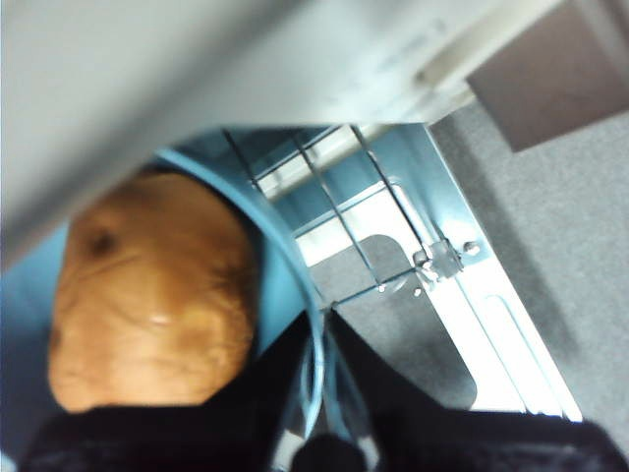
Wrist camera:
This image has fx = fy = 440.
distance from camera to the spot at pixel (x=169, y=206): 12 centimeters
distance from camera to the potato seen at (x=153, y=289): 11 centimeters
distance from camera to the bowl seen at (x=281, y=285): 14 centimeters
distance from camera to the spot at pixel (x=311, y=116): 7 centimeters
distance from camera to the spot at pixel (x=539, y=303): 22 centimeters
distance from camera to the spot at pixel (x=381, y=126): 19 centimeters
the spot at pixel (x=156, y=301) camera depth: 11 centimeters
